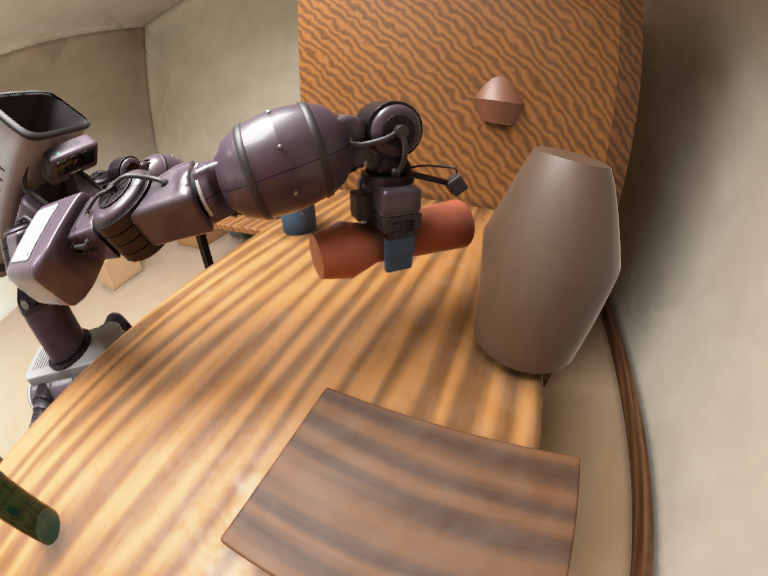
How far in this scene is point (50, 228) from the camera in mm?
251

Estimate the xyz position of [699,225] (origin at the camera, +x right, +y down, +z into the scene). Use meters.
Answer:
(1.307, -0.259, 0.814)

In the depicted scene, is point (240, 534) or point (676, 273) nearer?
point (240, 534)

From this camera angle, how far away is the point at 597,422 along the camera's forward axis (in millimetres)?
1100

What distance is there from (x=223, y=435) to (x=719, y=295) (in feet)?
4.752

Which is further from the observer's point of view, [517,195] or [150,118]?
[150,118]

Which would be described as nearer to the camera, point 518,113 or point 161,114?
point 518,113

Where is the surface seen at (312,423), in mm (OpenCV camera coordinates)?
(-86, 162, 346)

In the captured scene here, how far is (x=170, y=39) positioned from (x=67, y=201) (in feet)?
12.868

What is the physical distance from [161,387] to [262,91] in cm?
286.0

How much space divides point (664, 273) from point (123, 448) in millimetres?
1914

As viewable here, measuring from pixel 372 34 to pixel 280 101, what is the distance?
1.975 metres

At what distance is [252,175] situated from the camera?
0.902 feet

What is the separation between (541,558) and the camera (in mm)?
198

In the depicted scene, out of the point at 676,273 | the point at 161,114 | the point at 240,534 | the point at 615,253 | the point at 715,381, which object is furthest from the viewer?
the point at 161,114

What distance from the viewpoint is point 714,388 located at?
593 millimetres

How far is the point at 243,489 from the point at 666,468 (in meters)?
1.376

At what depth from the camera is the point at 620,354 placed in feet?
4.340

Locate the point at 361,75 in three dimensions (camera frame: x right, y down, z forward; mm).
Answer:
(-75, -706, 879)

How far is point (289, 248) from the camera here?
749mm

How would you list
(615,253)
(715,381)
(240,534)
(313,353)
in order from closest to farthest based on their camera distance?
(240,534)
(615,253)
(313,353)
(715,381)

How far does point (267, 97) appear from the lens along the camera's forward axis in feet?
7.732

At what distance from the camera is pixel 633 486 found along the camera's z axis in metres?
0.797
